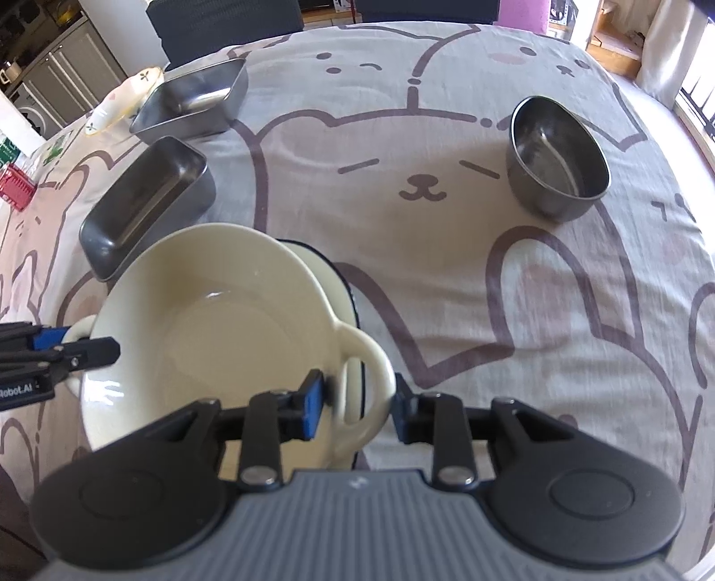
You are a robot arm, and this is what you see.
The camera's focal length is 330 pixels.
Prompt: What distance is there between the spot at (299,164) and the spot at (488,164) in cm?
Response: It comes to 16.4 centimeters.

Prompt: What distance is there between the spot at (571,124) and the spot at (196,125) in cm?
Response: It comes to 35.9 centimeters.

Prompt: What distance is there between the spot at (537,187) and the spot at (118,116) in cm?
Response: It comes to 57.8 centimeters.

Prompt: What's the depth to the spot at (360,192) in cm?
Response: About 25.3 centimeters.

Prompt: which one is more distant the spot at (196,125) or the spot at (537,187)
Response: The spot at (196,125) is more distant.

Prompt: At what distance from the camera does the spot at (571,124) appear in cm?
Response: That's 21.0 centimeters.

Prompt: closer to camera: the spot at (299,164) or the spot at (118,116)?
Response: The spot at (299,164) is closer to the camera.

